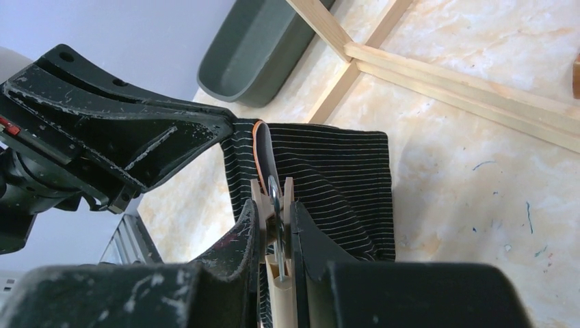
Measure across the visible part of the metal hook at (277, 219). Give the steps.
Real size ≈ 5.5 cm
Edge pixels: (273, 176), (283, 280)
Size in the image = √((283 − 273)² + (280 − 176)²) = 104 px
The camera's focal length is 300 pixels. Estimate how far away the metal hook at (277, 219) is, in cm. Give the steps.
Depth = focal length × real size ÷ size in the image = 300 × 5.5 ÷ 104 = 15.9 cm
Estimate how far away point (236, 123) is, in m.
0.192
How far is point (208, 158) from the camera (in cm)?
60.4
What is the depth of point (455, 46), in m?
0.318
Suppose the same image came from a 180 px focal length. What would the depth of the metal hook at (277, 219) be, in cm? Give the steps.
Depth = focal length × real size ÷ size in the image = 180 × 5.5 ÷ 104 = 9.5 cm
